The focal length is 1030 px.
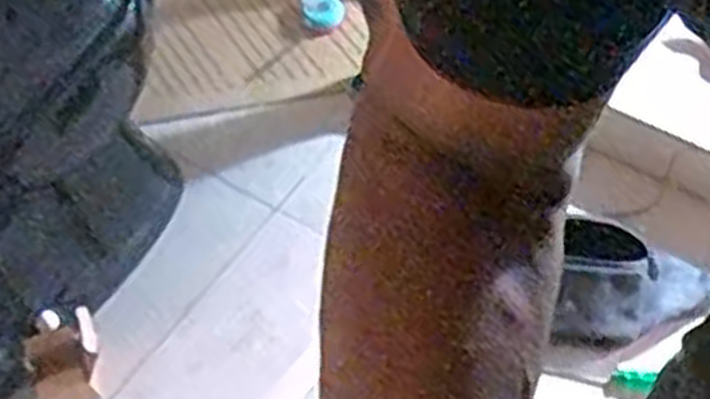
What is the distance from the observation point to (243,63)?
173.8 cm

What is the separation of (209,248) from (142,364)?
18.6 centimetres

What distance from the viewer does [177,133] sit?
1.56 m

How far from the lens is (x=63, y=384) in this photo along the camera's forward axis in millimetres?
1402

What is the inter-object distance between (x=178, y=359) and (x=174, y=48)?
21.00 inches

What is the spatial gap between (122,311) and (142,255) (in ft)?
0.36

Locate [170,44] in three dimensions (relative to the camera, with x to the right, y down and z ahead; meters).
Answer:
(-0.286, -0.242, 1.667)

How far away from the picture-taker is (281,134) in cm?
163.0

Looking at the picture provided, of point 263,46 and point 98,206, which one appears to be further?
point 263,46

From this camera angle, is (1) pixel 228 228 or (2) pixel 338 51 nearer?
(1) pixel 228 228

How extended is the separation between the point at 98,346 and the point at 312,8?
0.66 meters

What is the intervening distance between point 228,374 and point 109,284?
0.22m

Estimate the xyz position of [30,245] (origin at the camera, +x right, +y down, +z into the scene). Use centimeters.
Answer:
(-39.1, 5.7, 129.7)

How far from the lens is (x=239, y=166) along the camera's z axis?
61.47 inches

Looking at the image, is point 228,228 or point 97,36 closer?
point 97,36

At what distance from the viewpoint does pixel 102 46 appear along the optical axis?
1239 mm

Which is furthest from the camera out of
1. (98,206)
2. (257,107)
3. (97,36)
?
(257,107)

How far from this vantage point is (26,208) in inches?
49.06

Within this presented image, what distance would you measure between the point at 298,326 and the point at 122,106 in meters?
0.37

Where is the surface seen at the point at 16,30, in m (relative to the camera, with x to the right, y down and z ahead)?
(-0.368, -0.185, 1.183)

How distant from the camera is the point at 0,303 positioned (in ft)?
4.30

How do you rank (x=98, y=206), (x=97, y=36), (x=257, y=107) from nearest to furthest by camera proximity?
(x=97, y=36) < (x=98, y=206) < (x=257, y=107)

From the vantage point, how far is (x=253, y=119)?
1614 mm
